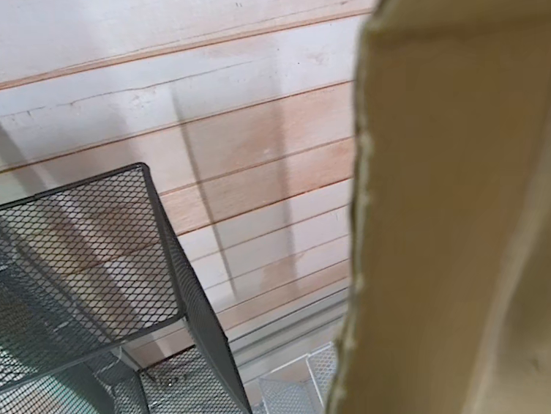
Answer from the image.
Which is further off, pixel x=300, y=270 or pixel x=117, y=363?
pixel x=300, y=270
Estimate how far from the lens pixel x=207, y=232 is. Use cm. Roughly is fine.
53
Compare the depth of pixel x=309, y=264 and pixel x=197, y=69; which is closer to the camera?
pixel x=197, y=69
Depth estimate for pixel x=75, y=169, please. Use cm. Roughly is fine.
42
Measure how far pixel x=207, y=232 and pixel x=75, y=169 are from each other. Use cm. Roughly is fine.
15
